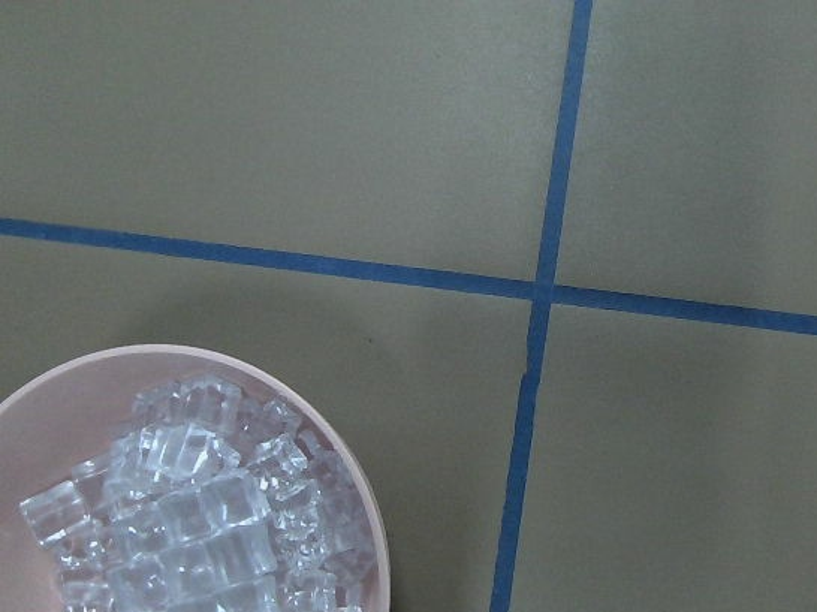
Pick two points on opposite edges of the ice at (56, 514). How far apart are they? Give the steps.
True size ≈ 2.1 cm
Opposite edges: (43, 491), (65, 528)
Apparent size = √((65 − 43)² + (528 − 491)²) = 43 px
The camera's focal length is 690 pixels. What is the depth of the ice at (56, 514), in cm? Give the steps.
Depth = focal length × true size / apparent size = 690 × 2.1 / 43 = 33.7 cm
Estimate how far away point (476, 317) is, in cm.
37.6
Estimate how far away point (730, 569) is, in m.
0.354
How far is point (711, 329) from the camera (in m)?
0.365
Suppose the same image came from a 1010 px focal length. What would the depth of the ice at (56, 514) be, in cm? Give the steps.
Depth = focal length × true size / apparent size = 1010 × 2.1 / 43 = 49.3 cm
